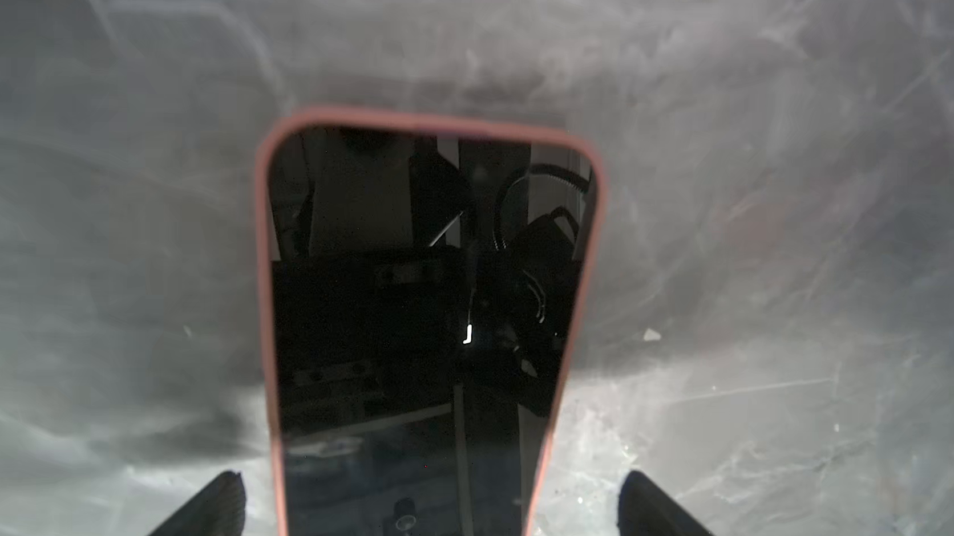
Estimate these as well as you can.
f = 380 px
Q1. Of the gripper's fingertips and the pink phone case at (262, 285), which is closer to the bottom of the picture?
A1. the gripper's fingertips

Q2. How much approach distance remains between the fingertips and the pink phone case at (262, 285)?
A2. 2 cm

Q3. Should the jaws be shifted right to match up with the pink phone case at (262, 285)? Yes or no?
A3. no

